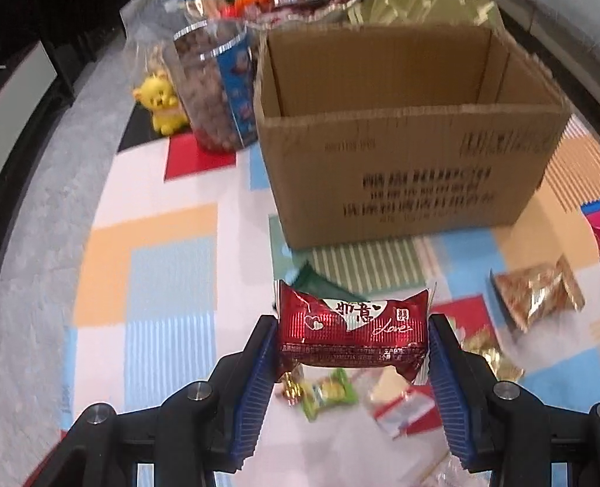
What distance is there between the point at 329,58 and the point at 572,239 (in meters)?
0.317

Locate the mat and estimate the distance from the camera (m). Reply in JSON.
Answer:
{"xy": [152, 279], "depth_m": 0.351}

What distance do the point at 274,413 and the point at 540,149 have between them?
297 mm

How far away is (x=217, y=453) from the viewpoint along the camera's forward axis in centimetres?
6.5

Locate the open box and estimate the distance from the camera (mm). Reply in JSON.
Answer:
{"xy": [403, 145], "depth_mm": 220}

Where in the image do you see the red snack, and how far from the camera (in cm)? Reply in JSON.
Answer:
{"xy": [353, 329], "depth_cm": 10.6}

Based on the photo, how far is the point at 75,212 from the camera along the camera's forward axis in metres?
1.019

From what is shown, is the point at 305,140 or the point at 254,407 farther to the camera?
the point at 305,140

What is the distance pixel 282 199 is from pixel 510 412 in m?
0.224

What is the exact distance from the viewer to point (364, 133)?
0.212 m

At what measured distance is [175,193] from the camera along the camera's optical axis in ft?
1.339

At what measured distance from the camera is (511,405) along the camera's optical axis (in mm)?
65

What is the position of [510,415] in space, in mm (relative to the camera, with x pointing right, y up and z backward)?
(45, -39, -62)

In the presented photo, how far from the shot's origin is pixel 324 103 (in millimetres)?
355

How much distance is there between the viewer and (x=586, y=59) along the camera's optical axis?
750 mm

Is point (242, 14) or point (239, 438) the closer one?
point (239, 438)

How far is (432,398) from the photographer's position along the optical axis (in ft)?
0.810

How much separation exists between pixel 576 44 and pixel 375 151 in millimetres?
1143

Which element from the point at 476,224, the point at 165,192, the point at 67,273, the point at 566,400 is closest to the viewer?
the point at 566,400

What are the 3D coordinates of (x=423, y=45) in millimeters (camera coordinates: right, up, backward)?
(115, 193, -296)
